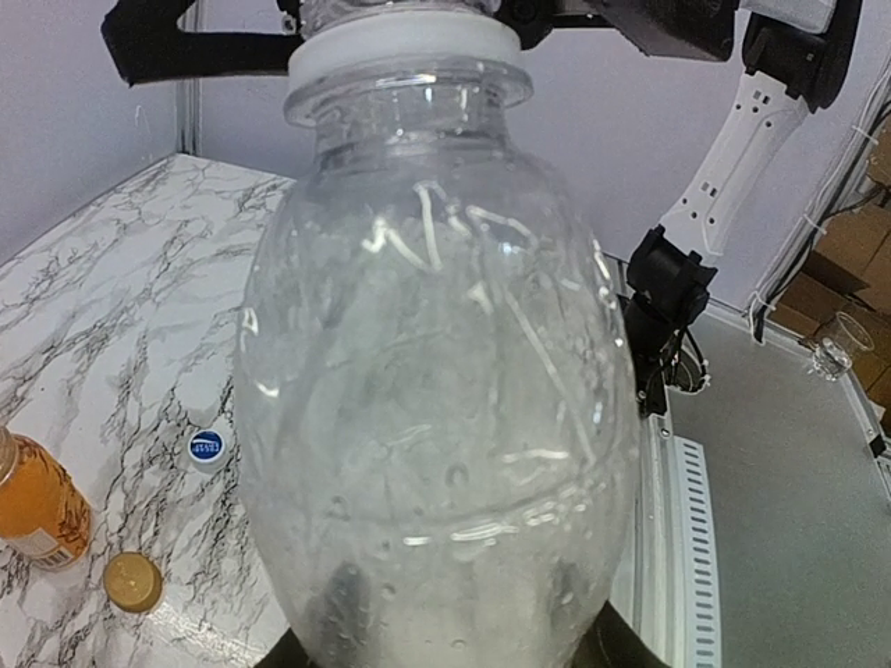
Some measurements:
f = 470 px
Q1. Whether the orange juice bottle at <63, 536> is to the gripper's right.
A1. no

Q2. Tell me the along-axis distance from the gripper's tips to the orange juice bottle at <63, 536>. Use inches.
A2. 2.8 inches

